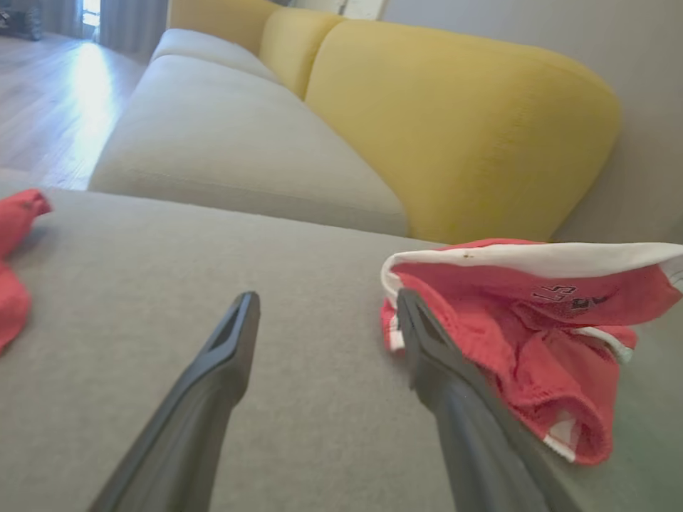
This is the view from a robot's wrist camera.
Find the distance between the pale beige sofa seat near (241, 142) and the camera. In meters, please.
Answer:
0.623 meters.
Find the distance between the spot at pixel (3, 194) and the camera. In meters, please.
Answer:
0.284 meters.
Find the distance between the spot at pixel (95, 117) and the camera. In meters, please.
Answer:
1.463 meters.
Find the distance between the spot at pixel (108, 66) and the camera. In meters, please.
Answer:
2.268 meters.
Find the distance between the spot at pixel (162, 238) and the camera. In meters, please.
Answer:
0.290 meters.
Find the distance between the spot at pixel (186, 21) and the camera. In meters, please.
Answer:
2.328 meters.
